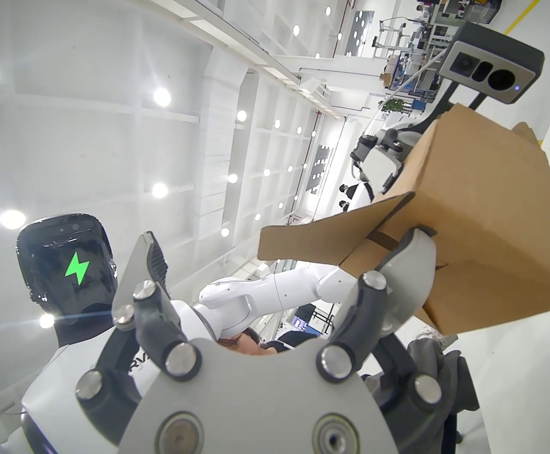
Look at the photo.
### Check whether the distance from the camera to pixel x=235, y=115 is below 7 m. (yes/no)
Yes.

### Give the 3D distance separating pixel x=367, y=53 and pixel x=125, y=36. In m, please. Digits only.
4.25

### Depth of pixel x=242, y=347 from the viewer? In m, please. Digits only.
0.70

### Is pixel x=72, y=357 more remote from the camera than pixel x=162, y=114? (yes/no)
No.

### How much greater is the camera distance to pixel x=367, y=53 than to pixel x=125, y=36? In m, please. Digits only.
1.55

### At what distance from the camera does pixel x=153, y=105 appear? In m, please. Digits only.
3.01

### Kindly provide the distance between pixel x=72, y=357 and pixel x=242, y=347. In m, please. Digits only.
0.53

